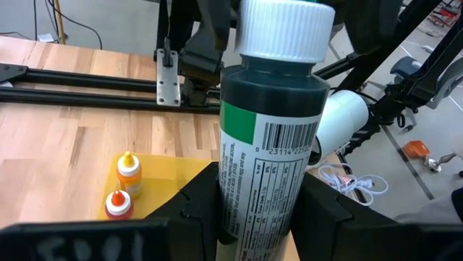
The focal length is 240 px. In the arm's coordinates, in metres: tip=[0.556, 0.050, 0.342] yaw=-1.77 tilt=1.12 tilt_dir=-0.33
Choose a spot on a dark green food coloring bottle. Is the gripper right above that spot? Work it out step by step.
Dark green food coloring bottle: at (268, 145)
Where the gripper would land: (255, 173)
Error right in the image: about -0.012 m, after correcting for the viewing angle (in raw pixels, the point is right of the landing spot)
Error up in the image: about -0.019 m, after correcting for the viewing angle (in raw pixels, the point is above the landing spot)
Image right, in the arm's axes = (cos(yaw), sin(yaw)) = (cos(-1.77), sin(-1.77)) = (-0.198, -0.980)
Image up, in the arm's axes = (-sin(yaw), cos(yaw)) = (0.980, -0.198)
Move = error right * image right + error up * image up = -0.012 * (-0.198, -0.980) + (-0.019) * (0.980, -0.198) = (-0.016, 0.016) m
New position = tip + move = (0.556, 0.050) + (-0.016, 0.016) = (0.540, 0.066) m
Distance to move = sqrt((-0.016)^2 + 0.016^2) = 0.023 m
Lined up (within 0.02 m)? 0.023 >= 0.02, so no
